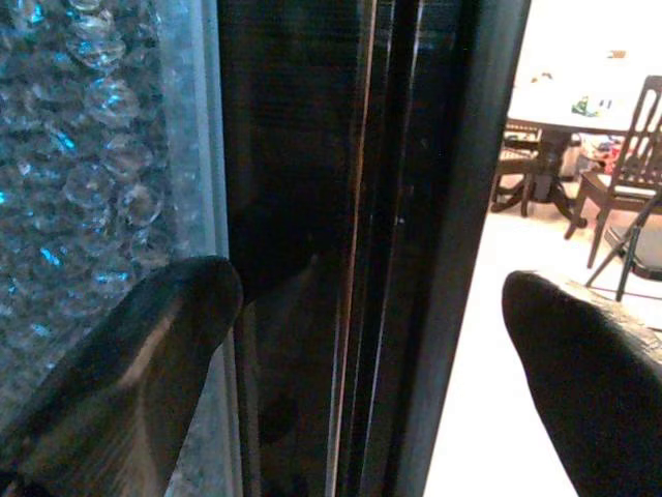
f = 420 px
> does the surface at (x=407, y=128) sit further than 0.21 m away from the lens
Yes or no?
No.
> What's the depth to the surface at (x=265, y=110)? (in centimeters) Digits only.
8.7
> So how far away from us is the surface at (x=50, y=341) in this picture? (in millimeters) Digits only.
107
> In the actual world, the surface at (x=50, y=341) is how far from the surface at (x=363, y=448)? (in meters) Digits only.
0.102
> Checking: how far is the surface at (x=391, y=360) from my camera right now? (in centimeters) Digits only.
12.3
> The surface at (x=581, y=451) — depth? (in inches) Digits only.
2.9
